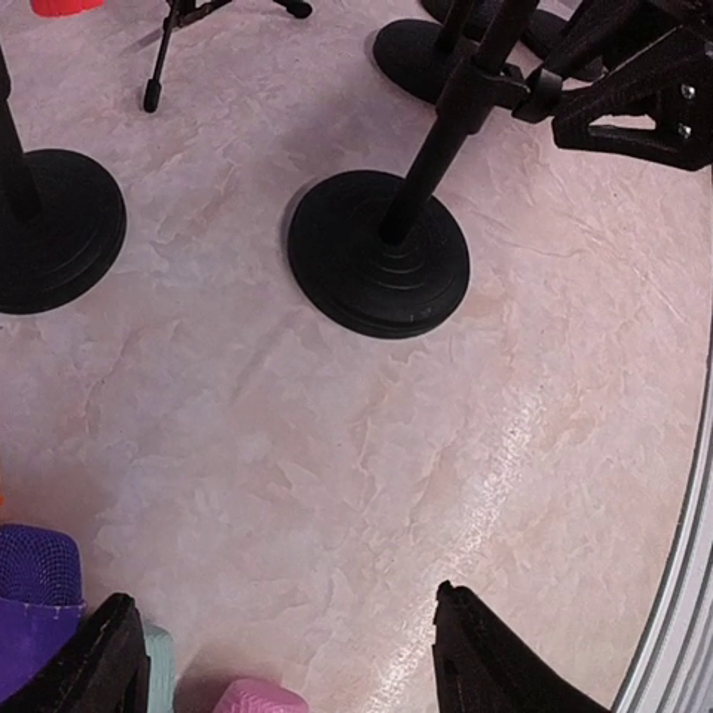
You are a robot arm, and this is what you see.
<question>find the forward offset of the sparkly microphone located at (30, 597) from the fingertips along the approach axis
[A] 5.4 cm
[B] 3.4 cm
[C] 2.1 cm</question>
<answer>A</answer>
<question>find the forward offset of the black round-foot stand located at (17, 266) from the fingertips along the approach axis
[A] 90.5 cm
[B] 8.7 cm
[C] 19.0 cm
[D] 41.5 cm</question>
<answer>C</answer>
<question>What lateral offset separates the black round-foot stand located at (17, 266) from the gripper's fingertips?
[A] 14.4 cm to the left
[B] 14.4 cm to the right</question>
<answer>A</answer>
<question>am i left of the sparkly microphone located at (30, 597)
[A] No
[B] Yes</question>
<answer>A</answer>
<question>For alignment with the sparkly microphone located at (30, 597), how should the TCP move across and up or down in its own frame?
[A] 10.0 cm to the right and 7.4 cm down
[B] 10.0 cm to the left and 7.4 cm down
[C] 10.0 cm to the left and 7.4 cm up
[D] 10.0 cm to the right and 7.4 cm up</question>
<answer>B</answer>
